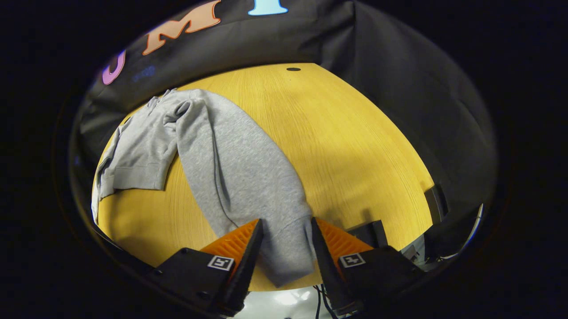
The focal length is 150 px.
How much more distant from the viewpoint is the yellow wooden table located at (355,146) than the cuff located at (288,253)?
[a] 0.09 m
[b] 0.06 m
a
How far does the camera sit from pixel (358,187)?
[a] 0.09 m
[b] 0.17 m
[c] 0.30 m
b
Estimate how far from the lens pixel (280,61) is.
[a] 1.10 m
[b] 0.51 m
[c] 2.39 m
b
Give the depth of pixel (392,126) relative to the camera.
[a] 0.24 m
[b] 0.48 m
a
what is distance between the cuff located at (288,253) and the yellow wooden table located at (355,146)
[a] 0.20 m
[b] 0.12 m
a
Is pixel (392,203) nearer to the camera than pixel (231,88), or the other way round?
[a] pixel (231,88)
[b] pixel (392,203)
b
